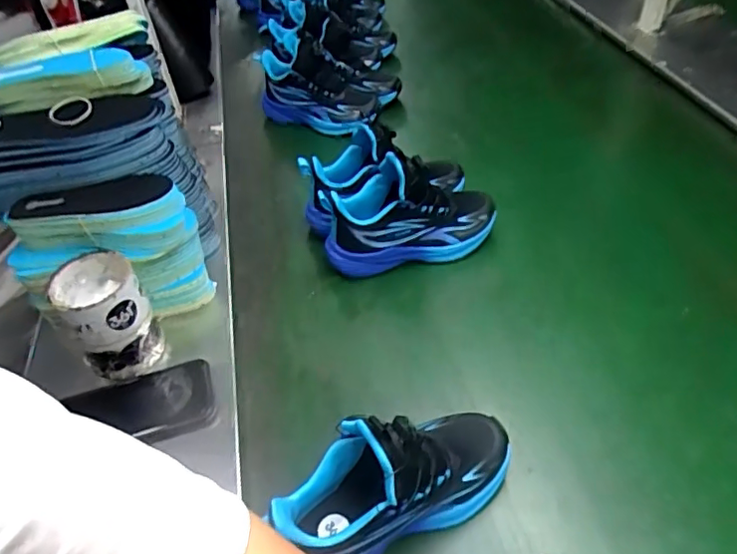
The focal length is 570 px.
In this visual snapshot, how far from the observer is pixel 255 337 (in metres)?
0.678

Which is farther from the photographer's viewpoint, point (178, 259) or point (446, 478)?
point (178, 259)

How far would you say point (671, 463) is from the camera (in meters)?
0.530

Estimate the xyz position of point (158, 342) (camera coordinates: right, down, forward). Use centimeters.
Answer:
(-23.8, 7.4, 64.4)

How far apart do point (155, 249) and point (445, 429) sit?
1.201 feet

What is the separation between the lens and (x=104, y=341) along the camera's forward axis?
58.0 centimetres

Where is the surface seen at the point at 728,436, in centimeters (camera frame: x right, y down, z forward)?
(34.8, 15.4, 54.8)

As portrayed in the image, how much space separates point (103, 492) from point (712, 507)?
19.64 inches

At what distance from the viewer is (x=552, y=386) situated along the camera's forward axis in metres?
0.608

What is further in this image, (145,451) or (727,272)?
(727,272)

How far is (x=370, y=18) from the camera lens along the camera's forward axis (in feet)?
4.034

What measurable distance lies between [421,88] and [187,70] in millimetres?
439

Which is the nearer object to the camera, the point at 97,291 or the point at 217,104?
the point at 97,291

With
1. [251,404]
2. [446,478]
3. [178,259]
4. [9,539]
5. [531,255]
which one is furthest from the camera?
[531,255]

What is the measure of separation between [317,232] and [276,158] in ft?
1.094

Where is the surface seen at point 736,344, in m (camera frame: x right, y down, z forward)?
(0.403, 0.074, 0.621)

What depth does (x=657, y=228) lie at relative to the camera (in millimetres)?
756

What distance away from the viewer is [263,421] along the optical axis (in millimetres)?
570

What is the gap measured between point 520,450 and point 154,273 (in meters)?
0.438

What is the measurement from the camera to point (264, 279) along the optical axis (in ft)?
2.393

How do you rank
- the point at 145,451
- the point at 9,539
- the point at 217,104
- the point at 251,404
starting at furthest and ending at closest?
the point at 217,104 → the point at 251,404 → the point at 145,451 → the point at 9,539

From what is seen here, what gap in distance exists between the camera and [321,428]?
0.555 meters

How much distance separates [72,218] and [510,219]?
0.548 meters
